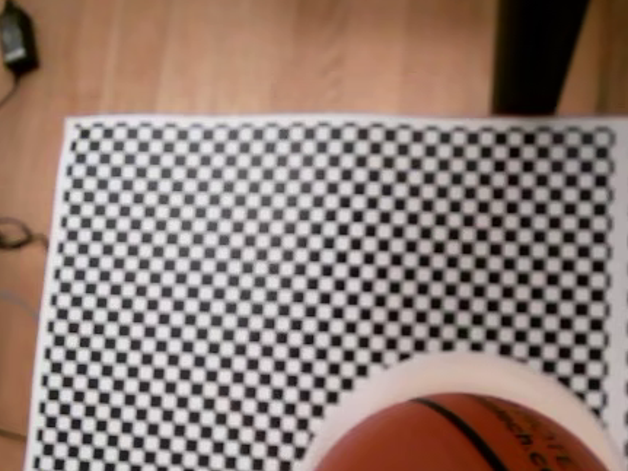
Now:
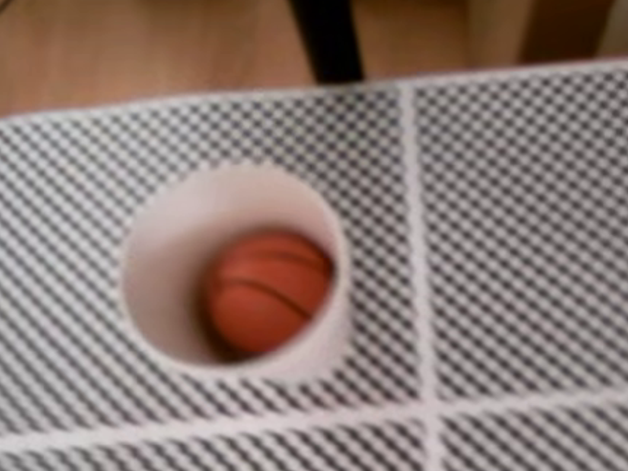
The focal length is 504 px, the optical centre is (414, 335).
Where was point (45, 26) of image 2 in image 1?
out of view
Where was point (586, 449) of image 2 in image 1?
out of view
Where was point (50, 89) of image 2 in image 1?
out of view
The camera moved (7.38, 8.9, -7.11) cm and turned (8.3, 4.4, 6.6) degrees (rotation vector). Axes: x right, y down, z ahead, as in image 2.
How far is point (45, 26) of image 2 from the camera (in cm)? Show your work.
Same point in image 1: out of view, so can't triangulate
Depth ~ 110.2 cm
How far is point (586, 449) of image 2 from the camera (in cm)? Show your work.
Same point in image 1: out of view, so can't triangulate
Depth ~ 27.2 cm
